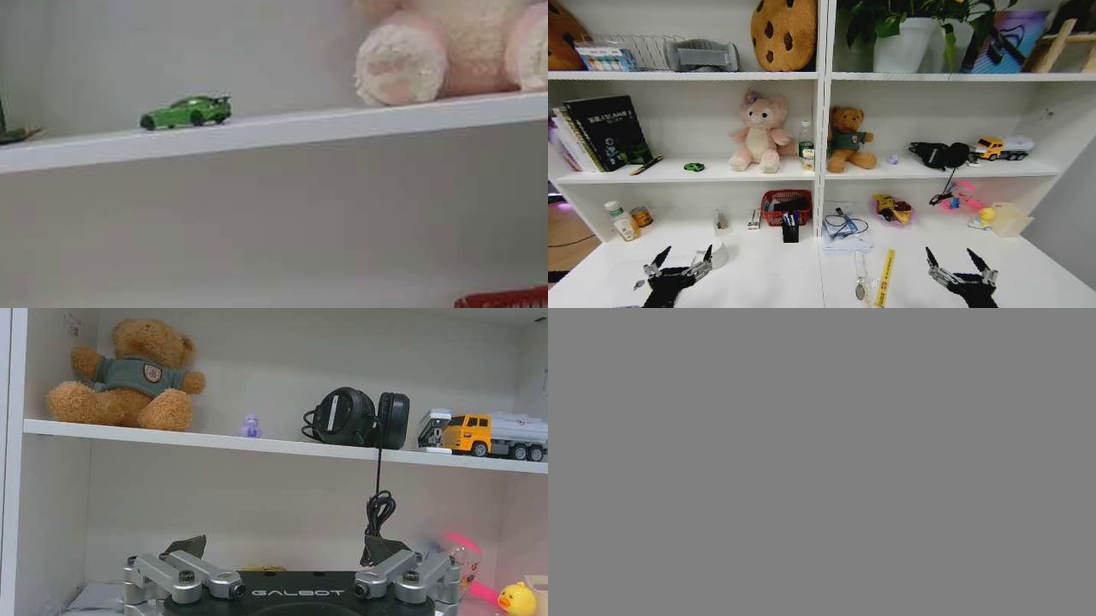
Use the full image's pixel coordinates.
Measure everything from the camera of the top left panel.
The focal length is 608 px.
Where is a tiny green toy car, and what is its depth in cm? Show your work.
Location: (186, 111)
Endpoints: (141, 117), (230, 107)
Apparent size = sqrt((230 - 141)^2 + (117 - 107)^2) = 90 px
True size: about 7.9 cm
Depth = focal length * true size / apparent size = 608 * 7.9 / 90 = 53.4 cm
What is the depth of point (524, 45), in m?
0.453
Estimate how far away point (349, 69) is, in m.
0.669
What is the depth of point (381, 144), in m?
0.682
